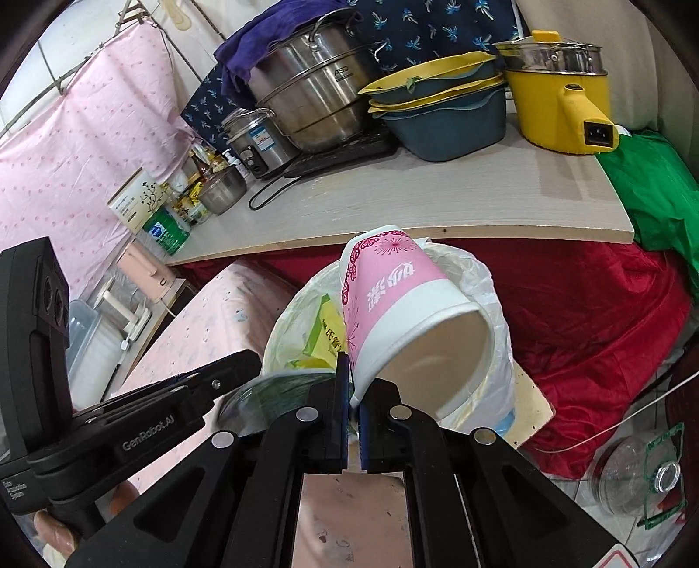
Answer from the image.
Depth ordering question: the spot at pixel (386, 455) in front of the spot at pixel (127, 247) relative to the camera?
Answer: yes
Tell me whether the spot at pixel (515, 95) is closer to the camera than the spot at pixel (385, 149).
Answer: yes
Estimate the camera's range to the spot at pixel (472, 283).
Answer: approx. 8.6 in
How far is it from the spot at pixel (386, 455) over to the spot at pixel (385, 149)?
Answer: approx. 18.9 in
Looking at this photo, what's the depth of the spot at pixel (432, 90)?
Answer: approx. 10.1 in
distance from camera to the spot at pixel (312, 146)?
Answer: approx. 20.6 in
